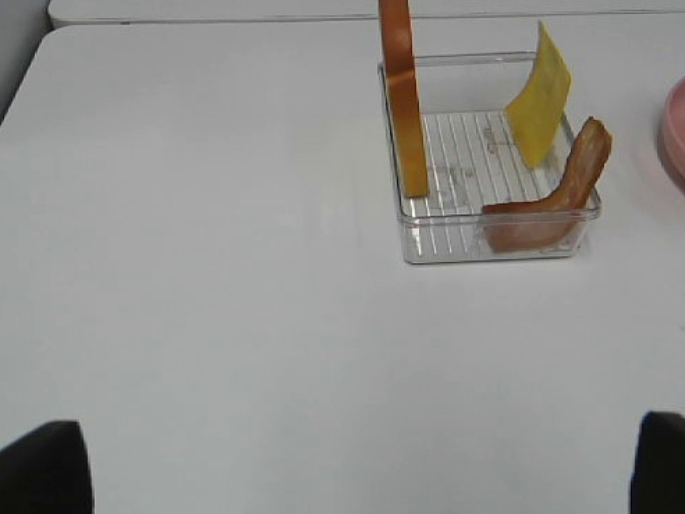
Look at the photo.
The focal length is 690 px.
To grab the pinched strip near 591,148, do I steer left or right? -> Confirmed: right.
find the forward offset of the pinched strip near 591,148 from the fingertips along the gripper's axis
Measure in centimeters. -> Roughly 35.9 centimetres.
